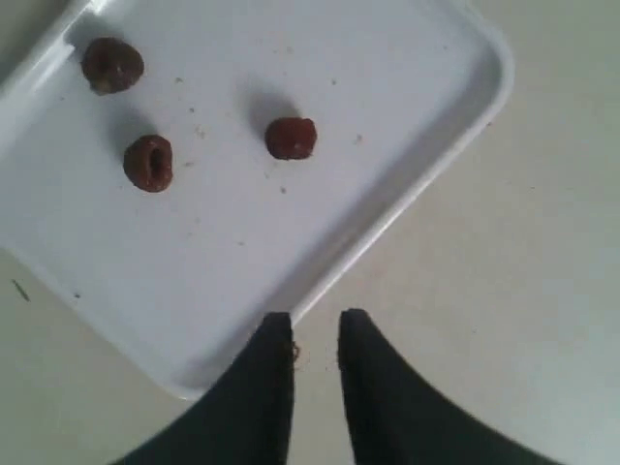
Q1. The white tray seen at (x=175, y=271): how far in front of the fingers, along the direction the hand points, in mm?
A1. 136

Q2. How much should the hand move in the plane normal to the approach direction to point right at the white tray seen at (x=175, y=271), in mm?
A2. left by 73, down by 49

